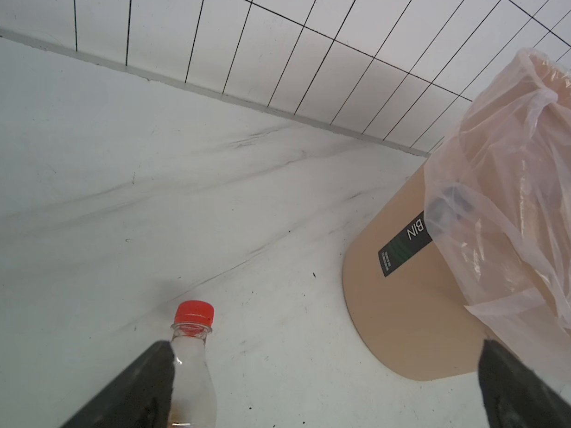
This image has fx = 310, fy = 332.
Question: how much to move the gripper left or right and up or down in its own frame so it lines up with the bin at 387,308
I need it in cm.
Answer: Right 7.6 cm; down 16.5 cm.

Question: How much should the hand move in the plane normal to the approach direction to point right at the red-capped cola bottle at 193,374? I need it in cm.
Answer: Left 8.7 cm; down 13.3 cm.

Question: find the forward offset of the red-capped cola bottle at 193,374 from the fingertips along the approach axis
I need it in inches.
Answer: 3.1 in.

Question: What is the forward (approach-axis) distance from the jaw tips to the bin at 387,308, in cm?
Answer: 16.2 cm.

